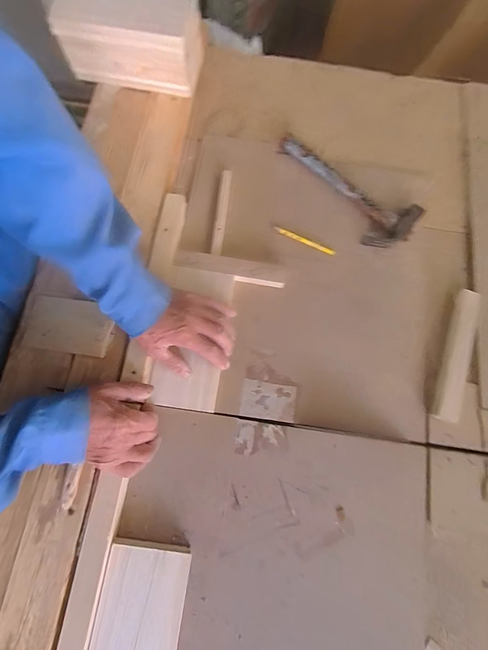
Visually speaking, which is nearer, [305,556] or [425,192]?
[305,556]

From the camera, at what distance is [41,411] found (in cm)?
34.9

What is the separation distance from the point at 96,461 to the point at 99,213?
0.955 feet

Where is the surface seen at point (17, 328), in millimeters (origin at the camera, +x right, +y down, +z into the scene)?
(-347, 5, 484)

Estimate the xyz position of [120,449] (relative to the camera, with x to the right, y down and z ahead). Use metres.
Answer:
(-0.152, 0.153, 0.387)

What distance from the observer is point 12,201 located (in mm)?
304

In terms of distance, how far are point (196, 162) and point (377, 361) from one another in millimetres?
477

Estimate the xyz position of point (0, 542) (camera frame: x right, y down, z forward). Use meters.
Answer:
(-0.304, 0.271, 0.393)

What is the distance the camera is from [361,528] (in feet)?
1.429

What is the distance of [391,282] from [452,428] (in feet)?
0.802

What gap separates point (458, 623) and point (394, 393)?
300mm

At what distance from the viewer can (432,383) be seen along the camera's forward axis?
19.47 inches

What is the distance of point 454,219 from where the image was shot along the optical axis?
0.571 metres

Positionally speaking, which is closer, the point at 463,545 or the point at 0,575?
the point at 0,575

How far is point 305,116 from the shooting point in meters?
0.624

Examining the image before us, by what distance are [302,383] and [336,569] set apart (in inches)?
9.77

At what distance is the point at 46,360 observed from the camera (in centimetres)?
45.8

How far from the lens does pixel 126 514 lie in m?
0.428

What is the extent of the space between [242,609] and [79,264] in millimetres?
478

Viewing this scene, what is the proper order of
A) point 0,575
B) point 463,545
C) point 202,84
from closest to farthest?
point 0,575, point 463,545, point 202,84

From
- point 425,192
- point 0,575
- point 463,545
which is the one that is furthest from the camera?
point 425,192

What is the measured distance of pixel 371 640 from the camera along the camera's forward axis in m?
0.398

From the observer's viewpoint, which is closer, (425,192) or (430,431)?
(430,431)
